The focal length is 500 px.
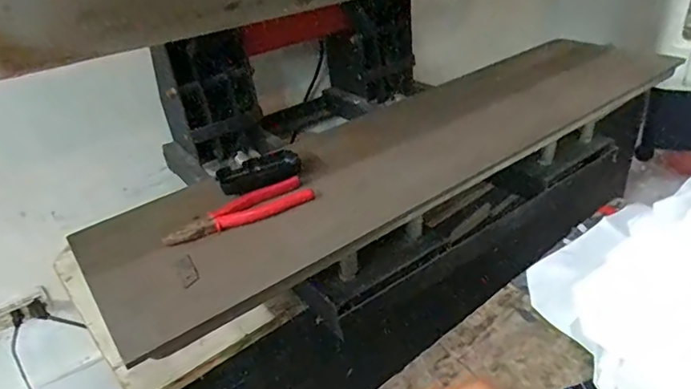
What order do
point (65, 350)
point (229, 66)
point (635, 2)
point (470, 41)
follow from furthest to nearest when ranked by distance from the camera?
point (635, 2) > point (470, 41) > point (65, 350) > point (229, 66)

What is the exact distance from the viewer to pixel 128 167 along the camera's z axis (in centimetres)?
102.5

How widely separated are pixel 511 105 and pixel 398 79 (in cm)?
47.1

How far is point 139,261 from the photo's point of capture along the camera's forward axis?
0.57m

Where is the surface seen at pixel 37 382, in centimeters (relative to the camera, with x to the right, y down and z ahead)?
(-68.2, 41.6, 110.4)

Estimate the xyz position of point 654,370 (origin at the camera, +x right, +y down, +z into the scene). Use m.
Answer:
(0.309, 0.176, 0.487)

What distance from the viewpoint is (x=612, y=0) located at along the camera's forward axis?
6.040ft

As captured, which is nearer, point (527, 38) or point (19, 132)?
point (19, 132)

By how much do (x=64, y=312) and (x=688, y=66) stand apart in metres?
1.56

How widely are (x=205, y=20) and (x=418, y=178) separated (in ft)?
1.16

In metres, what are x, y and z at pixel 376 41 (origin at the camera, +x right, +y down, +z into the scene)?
(0.069, -0.339, 1.114)

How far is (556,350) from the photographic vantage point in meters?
0.60

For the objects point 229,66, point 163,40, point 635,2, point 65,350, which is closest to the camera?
point 163,40

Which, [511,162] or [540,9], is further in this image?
[540,9]

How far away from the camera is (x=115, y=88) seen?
2.625 ft

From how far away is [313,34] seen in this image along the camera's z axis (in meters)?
1.09

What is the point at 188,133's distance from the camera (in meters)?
0.93

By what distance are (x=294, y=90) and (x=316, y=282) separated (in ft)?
2.27

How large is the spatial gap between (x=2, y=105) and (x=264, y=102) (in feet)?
1.68

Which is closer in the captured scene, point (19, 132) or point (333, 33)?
point (19, 132)

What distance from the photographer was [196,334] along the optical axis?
0.47 meters

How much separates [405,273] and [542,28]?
1473 millimetres

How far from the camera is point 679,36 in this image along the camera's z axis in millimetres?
1226
